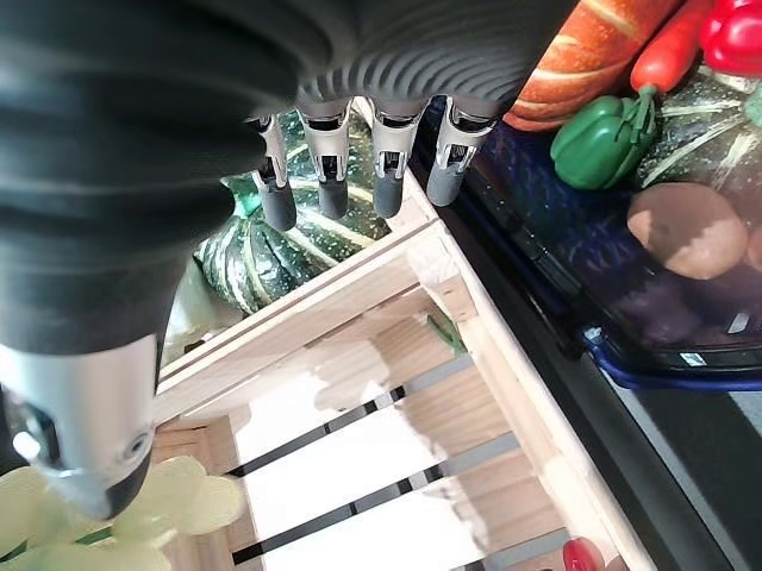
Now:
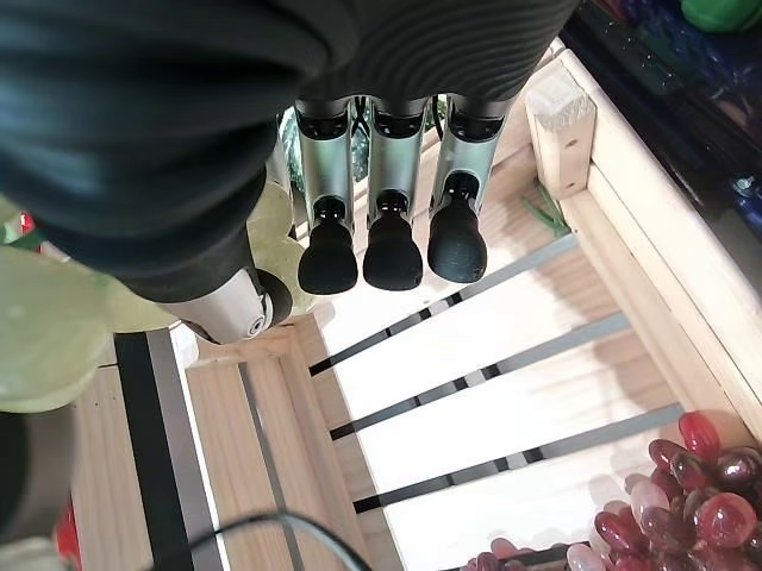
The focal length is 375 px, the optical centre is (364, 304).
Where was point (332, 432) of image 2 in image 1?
[235, 555]
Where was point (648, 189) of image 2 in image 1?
[506, 341]
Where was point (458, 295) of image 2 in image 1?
[373, 404]
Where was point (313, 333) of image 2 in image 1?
[226, 438]
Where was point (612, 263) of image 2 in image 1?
[499, 387]
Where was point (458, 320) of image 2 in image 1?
[371, 430]
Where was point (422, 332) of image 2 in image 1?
[336, 441]
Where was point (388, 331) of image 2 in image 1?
[303, 439]
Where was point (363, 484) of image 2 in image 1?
out of view
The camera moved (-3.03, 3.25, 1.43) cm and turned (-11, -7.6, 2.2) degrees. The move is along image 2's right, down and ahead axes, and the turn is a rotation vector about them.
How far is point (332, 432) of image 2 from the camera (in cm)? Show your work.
In image 1: (235, 555)
Lens distortion: small
Corrected for the turn = (235, 555) rotated by (11, 7.6, -2.2) degrees = (305, 459)
Parallax in x = 305 - 332 = -27 px
Pixels from centre = 305 - 364 = -59 px
Depth = (focal length * move right - pixels from centre * move ahead) / parallax = (375 * (-3.03) - (-59) * 1.43) / (-27) = (-1136.25 - (-84.37)) / (-27) = -1051.88 / (-27) = 39.0 cm
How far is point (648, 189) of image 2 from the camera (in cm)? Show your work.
In image 1: (506, 341)
Lens distortion: small
Corrected for the turn = (506, 341) rotated by (11, 7.6, -2.2) degrees = (567, 262)
Parallax in x = 567 - 648 = -81 px
Pixels from centre = 567 - 364 = 203 px
Depth = (focal length * move right - pixels from centre * move ahead) / parallax = (375 * (-3.03) - 203 * 1.43) / (-81) = (-1136.25 - 290.29) / (-81) = -1426.54 / (-81) = 17.6 cm
